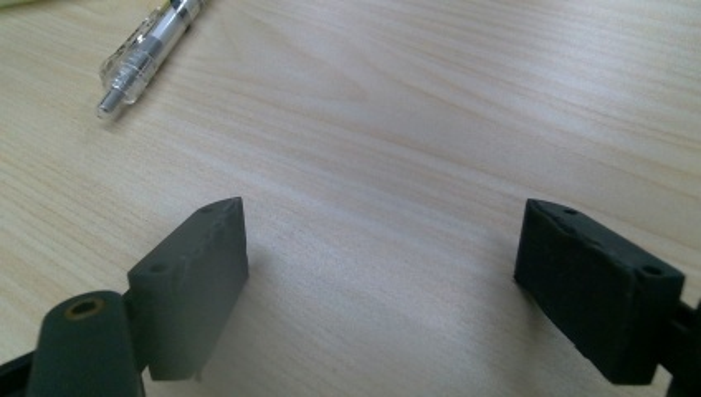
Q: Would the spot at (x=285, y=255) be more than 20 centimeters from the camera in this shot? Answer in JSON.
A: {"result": false}
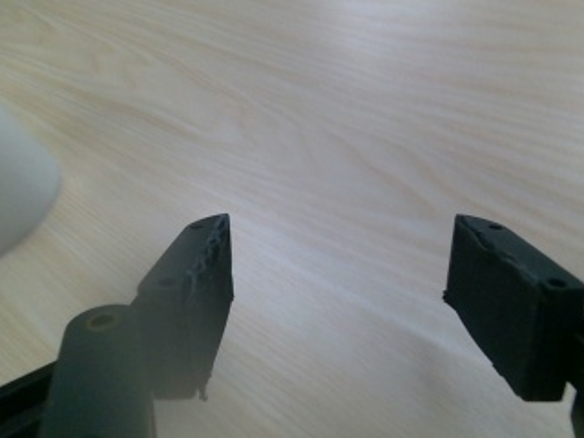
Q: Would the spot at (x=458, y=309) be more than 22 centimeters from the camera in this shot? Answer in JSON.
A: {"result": false}
